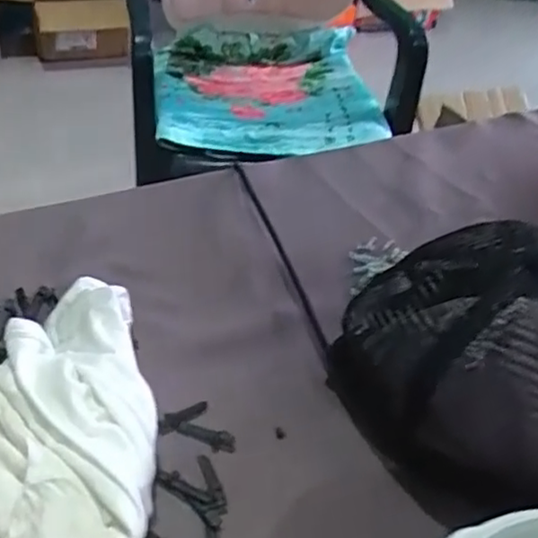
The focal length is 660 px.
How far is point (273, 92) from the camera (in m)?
1.066
